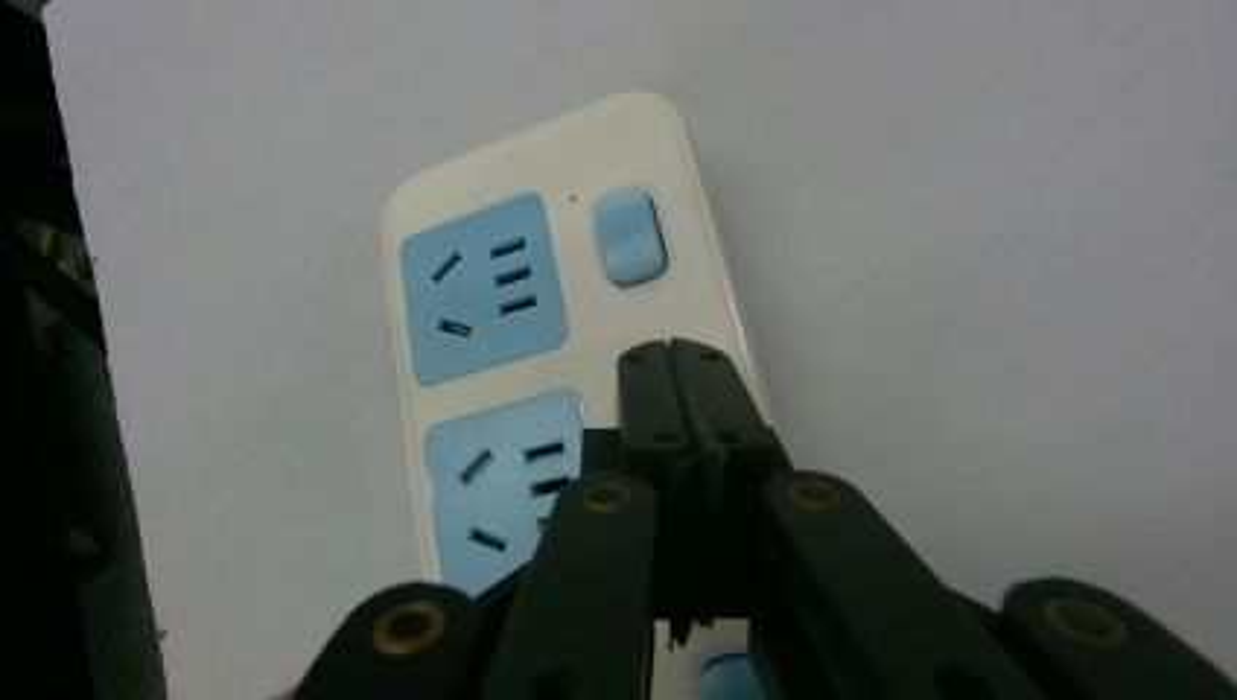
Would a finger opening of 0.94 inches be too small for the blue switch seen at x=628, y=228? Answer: Nope
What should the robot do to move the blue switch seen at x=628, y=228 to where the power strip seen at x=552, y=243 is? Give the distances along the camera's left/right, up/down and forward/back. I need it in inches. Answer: Left 0.6 inches, down 0.1 inches, forward 0.2 inches
